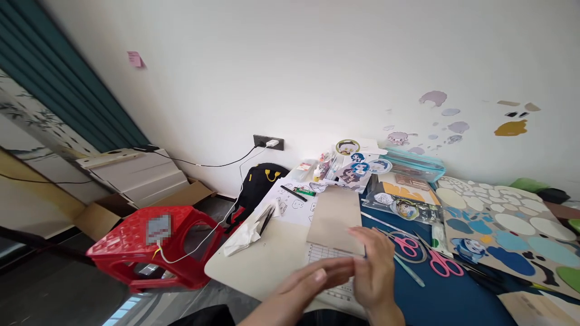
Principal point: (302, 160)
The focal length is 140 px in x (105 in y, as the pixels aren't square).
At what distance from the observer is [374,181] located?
1.724 feet

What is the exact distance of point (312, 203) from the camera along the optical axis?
0.479 metres

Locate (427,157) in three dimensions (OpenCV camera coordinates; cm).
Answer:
(45.9, -1.6, 52.9)

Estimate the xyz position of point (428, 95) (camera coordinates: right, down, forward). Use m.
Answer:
(0.396, -0.273, 0.452)

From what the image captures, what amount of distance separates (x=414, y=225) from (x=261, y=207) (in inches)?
17.90

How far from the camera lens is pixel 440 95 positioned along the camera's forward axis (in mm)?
443

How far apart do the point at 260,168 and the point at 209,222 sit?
1.955 ft

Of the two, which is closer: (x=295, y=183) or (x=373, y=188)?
(x=373, y=188)

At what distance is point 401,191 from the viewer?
45.8cm

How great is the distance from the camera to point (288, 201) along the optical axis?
48.2 cm

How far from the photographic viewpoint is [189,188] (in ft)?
4.418

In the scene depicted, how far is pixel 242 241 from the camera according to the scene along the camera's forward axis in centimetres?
34.0

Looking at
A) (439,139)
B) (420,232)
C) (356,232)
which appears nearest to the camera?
(356,232)

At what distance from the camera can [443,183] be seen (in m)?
0.543

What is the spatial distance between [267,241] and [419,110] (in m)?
0.712

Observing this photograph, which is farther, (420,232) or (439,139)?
(439,139)

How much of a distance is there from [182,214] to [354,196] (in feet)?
2.937

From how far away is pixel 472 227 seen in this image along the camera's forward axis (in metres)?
0.391

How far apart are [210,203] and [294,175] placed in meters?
1.438

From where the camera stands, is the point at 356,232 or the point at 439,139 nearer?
the point at 356,232

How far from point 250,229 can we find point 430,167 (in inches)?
24.62

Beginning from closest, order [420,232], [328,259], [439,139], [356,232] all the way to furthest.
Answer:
[328,259]
[356,232]
[420,232]
[439,139]

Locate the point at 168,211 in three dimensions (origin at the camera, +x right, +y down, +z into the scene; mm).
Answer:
(-727, 368, 777)
